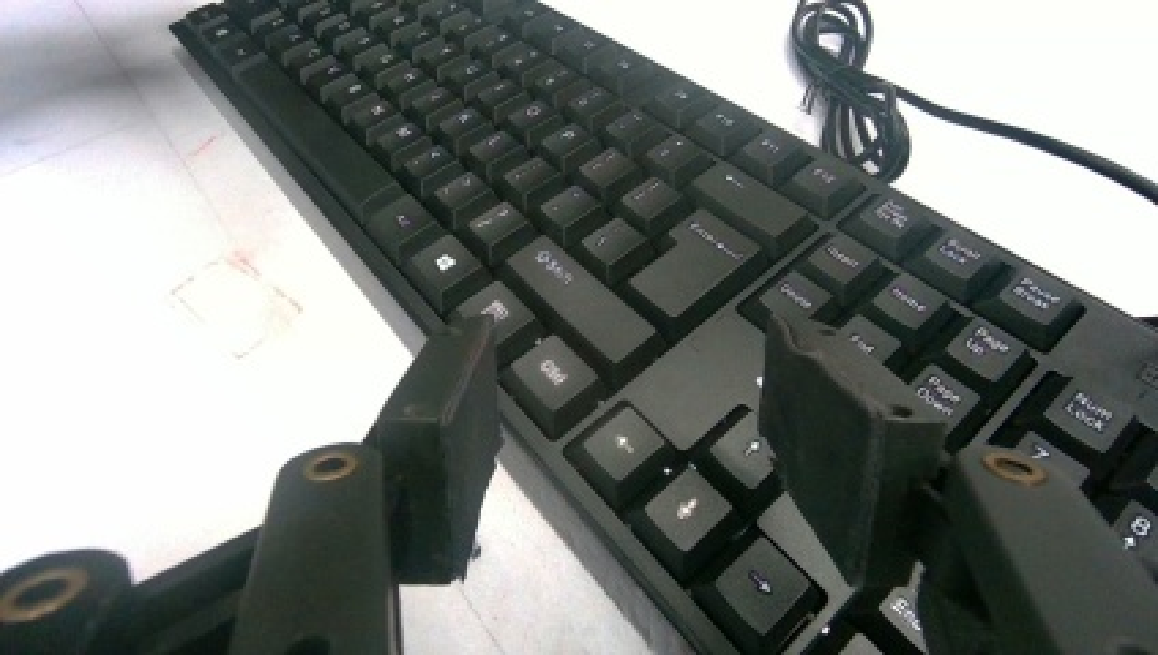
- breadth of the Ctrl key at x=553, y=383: 2 centimetres.
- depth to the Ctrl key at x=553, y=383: 14 centimetres.
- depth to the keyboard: 18 centimetres.
